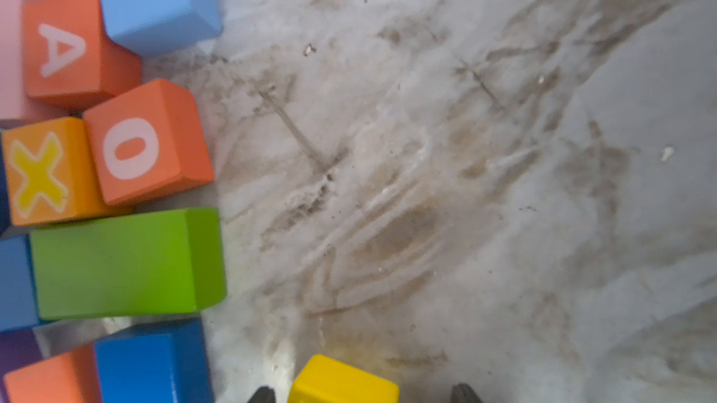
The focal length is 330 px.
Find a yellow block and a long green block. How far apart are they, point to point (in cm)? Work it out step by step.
Yellow block: at (52, 182), depth: about 9.9 cm
Long green block: at (140, 263), depth: about 9.8 cm
Offset in the image plane: about 3.5 cm
Depth offset = 9.9 - 9.8 = 0.1 cm
Distance = sqrt(offset in the image plane^2 + depth offset^2) = sqrt(3.5^2 + 0.1^2) = 3.5 cm
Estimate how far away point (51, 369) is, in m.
0.107
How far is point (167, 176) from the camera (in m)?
0.096
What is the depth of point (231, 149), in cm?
10.8
